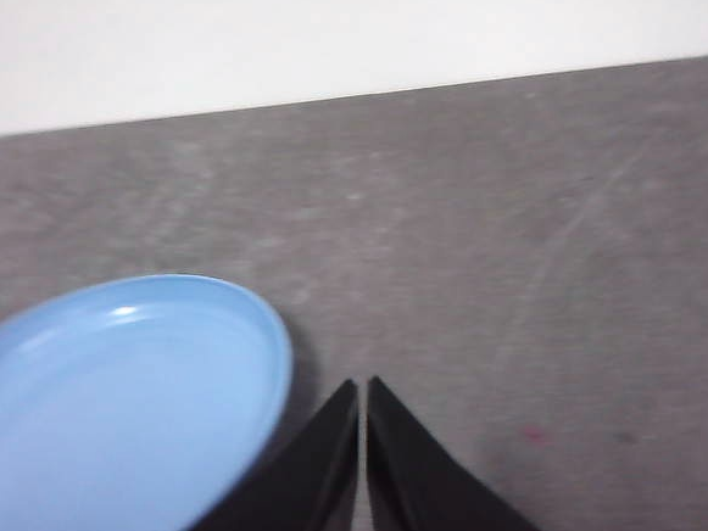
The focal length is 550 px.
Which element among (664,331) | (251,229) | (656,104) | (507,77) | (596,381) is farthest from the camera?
(507,77)

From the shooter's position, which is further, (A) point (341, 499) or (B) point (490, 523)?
(A) point (341, 499)

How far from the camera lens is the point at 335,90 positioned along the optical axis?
2.271ft

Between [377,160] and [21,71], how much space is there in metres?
0.49

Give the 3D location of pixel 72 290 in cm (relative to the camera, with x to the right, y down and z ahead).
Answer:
(-20.4, 1.8, 40.2)

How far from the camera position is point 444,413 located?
0.26 meters

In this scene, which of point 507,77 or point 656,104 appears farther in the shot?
point 507,77

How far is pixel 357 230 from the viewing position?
0.42 m

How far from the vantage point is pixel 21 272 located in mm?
432

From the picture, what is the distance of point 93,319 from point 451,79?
0.51 m

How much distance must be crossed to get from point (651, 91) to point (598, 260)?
0.33 m

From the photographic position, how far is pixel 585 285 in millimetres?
328

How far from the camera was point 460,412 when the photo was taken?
26.3cm

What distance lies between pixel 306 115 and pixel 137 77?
223 mm

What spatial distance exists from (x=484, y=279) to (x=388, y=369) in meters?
0.10

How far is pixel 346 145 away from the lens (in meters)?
0.56

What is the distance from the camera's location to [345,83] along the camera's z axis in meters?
0.69

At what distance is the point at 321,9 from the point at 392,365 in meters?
0.50

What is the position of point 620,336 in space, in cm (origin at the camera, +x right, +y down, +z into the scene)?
(14.0, 3.8, 28.9)

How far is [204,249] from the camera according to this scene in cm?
42.7

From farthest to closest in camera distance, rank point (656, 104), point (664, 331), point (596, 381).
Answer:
1. point (656, 104)
2. point (664, 331)
3. point (596, 381)

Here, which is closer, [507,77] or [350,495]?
[350,495]

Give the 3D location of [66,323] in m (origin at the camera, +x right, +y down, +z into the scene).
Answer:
(-0.178, 0.036, 0.344)
